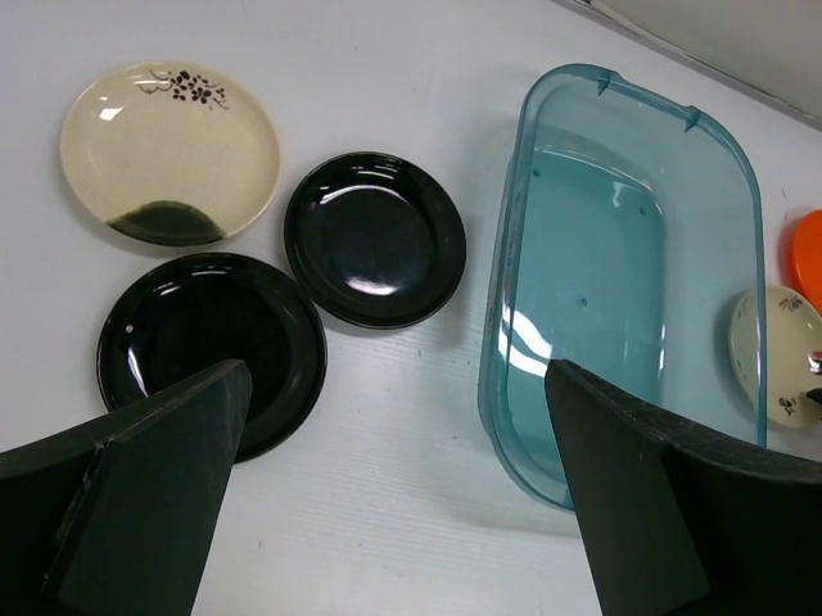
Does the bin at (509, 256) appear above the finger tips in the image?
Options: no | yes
yes
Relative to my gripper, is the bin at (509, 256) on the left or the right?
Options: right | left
right
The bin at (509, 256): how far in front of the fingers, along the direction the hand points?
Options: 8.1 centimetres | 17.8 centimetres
17.8 centimetres
